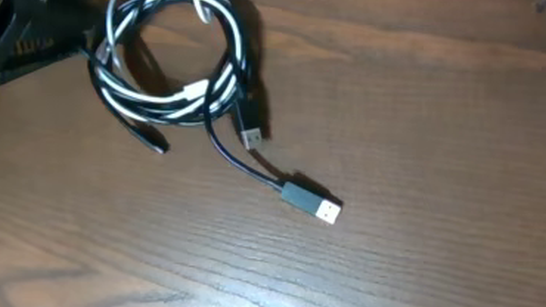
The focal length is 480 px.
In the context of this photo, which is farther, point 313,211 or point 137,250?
point 137,250

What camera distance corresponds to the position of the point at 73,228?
0.365 metres

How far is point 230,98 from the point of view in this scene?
32.8 cm

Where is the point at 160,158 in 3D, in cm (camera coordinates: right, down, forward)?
(-8.4, 0.4, 35.0)

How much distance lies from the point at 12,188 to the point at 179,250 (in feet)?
0.530

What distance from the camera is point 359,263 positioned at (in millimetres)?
310

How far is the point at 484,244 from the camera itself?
0.961 ft

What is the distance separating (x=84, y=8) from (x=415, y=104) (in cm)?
22.6

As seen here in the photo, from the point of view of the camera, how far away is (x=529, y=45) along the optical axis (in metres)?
0.296

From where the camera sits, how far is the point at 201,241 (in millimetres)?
338

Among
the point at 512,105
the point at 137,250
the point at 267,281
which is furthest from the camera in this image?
the point at 137,250

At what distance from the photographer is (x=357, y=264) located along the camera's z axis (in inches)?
12.21

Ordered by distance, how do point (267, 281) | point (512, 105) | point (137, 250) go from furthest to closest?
point (137, 250) > point (267, 281) > point (512, 105)

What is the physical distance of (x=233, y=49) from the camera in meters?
0.323

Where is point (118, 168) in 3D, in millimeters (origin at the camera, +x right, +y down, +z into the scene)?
(-119, 12, 359)

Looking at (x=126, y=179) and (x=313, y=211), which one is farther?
(x=126, y=179)

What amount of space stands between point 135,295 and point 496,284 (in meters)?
0.245

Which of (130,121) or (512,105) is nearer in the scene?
(512,105)

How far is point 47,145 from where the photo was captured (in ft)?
1.235

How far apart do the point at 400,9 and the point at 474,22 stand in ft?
0.144

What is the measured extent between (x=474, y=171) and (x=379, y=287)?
0.297ft

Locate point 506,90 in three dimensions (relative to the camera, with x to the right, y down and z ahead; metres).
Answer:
(0.136, -0.036, 0.297)

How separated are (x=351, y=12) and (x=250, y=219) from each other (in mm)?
151
